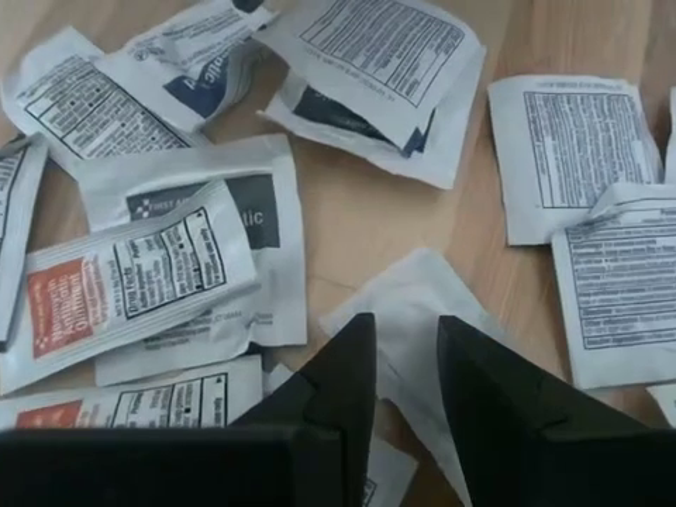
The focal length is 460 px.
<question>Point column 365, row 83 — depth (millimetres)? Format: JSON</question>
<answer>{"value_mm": 116}</answer>
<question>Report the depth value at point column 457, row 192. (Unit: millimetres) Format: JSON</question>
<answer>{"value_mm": 120}</answer>
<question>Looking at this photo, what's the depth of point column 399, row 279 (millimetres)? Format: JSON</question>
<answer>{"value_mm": 113}</answer>
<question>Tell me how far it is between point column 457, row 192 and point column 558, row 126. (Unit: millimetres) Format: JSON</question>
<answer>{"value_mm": 35}</answer>
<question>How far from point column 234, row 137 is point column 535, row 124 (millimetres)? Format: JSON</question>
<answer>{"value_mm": 82}</answer>
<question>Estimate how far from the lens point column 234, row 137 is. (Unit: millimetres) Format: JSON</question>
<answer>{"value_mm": 122}</answer>
